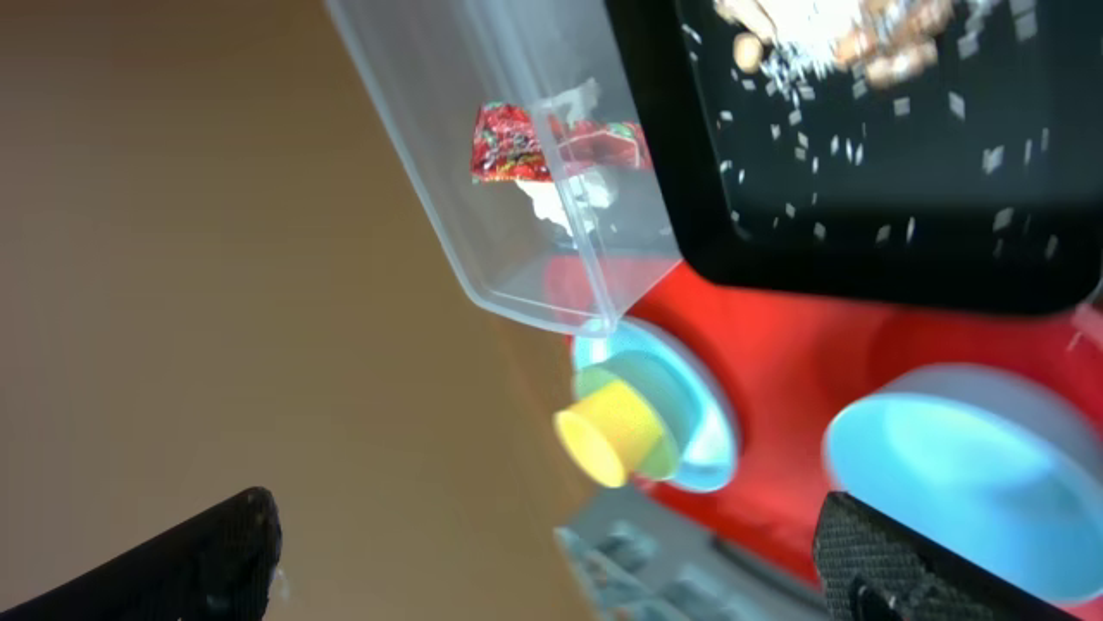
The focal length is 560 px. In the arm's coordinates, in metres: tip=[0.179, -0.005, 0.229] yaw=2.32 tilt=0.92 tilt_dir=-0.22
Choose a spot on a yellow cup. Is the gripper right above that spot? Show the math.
Yellow cup: at (610, 430)
Where the gripper would land: (1047, 54)
Offset right in the image ~ -0.089 m
Offset up in the image ~ -0.305 m
Image right, in the arm's axes = (cos(yaw), sin(yaw)) = (cos(2.32), sin(2.32)) = (-0.681, 0.732)
Image up, in the arm's axes = (-sin(yaw), cos(yaw)) = (-0.732, -0.681)
Move = offset right * image right + offset up * image up = -0.089 * (-0.681, 0.732) + (-0.305) * (-0.732, -0.681) = (0.284, 0.143) m
Goal = tip + move = (0.179, -0.005) + (0.284, 0.143) = (0.463, 0.138) m
Length of the move = sqrt(0.284**2 + 0.143**2) = 0.318 m
Lined up (within 0.02 m)? 0.318 >= 0.02, so no
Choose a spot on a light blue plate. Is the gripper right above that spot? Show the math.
Light blue plate: at (707, 468)
Where the gripper would land: (1047, 54)
Offset right in the image ~ -0.027 m
Offset up in the image ~ -0.375 m
Image right, in the arm's axes = (cos(yaw), sin(yaw)) = (cos(2.32), sin(2.32)) = (-0.681, 0.732)
Image up, in the arm's axes = (-sin(yaw), cos(yaw)) = (-0.732, -0.681)
Move = offset right * image right + offset up * image up = -0.027 * (-0.681, 0.732) + (-0.375) * (-0.732, -0.681) = (0.293, 0.236) m
Goal = tip + move = (0.179, -0.005) + (0.293, 0.236) = (0.472, 0.231) m
Length of the move = sqrt(0.293**2 + 0.236**2) = 0.376 m
Lined up (within 0.02 m)? 0.376 >= 0.02, so no
